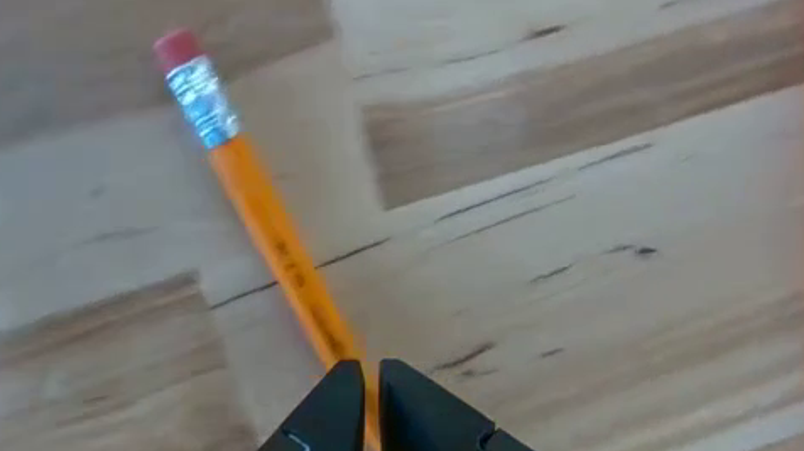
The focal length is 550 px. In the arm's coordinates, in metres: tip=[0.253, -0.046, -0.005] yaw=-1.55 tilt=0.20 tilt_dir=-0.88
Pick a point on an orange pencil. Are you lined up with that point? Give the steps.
Orange pencil: pixel (259, 211)
Spot straight below the gripper: (364, 361)
Gap right in the image ≈ -0.023 m
Gap up in the image ≈ 0.034 m
Image right, in the arm's axes = (cos(yaw), sin(yaw)) = (cos(-1.55), sin(-1.55)) = (0.021, -1.000)
Image up, in the arm's axes = (-sin(yaw), cos(yaw)) = (1.000, 0.021)
Move = gap right × image right + gap up × image up = -0.023 × (0.021, -1.000) + 0.034 × (1.000, 0.021) = (0.034, 0.024) m
Target = tip + move = (0.253, -0.046) + (0.034, 0.024) = (0.287, -0.022) m
Distance to move = √(0.034² + 0.024²) = 0.042 m
Lined up (within 0.02 m)? 0.042 ≥ 0.02, so no
